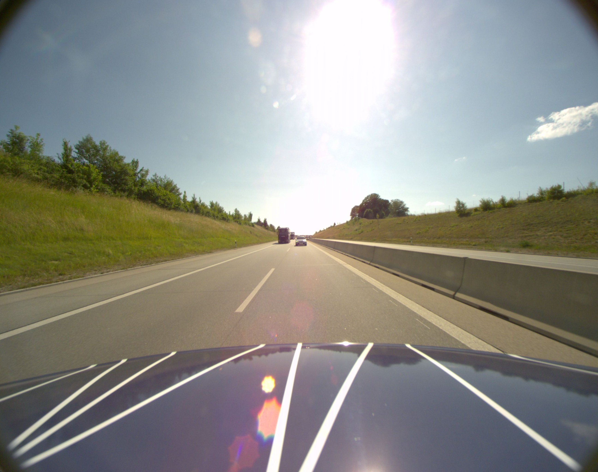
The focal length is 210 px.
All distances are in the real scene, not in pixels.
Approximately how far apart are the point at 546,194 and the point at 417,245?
15250 mm

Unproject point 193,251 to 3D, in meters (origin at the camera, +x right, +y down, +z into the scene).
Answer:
(-10.45, 1.32, 20.55)

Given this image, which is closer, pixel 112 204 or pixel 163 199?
pixel 112 204

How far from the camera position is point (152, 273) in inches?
421

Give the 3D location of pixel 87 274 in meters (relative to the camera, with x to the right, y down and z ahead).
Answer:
(-9.85, 1.67, 9.71)

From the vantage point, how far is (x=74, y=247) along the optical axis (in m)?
11.8

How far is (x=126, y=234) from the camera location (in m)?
16.7

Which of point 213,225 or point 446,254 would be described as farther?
point 213,225

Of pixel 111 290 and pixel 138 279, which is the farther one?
pixel 138 279

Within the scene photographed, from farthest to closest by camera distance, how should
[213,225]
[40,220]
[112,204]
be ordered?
1. [213,225]
2. [112,204]
3. [40,220]

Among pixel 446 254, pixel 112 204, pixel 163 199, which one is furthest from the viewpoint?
pixel 163 199

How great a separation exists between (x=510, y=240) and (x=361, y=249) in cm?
1834

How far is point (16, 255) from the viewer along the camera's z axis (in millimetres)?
9128

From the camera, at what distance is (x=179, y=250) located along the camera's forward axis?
1922cm

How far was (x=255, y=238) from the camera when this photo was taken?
57.8m

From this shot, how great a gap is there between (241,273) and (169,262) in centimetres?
823

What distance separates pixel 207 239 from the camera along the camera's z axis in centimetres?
2854

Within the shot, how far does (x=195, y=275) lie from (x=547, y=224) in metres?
30.4

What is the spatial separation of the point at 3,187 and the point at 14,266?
920 cm

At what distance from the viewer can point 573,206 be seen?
20698mm

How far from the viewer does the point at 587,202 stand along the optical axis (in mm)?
20225

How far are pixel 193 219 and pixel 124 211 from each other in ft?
36.3

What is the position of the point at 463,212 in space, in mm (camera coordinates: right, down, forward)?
(28963, -4595, 37141)
